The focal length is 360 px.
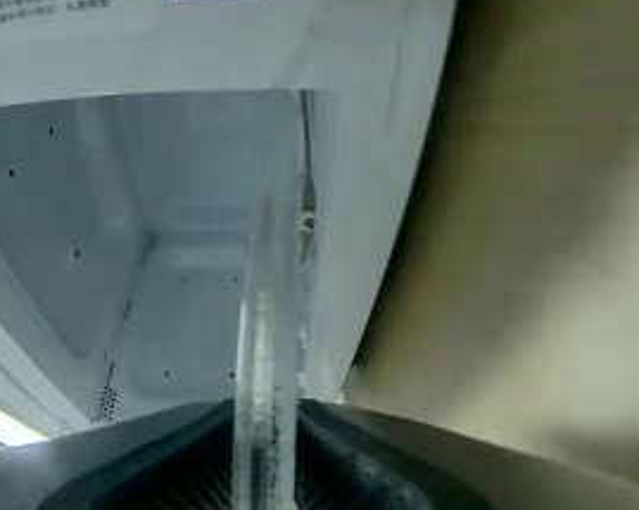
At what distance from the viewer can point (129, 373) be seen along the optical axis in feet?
0.961

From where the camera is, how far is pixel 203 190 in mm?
435

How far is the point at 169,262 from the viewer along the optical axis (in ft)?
1.369

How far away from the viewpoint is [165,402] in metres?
0.281

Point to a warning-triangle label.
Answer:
(27,5)

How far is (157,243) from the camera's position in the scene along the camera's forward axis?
1.406 ft

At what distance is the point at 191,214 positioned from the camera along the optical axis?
1.463 feet

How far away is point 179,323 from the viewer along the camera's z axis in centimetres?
35.9
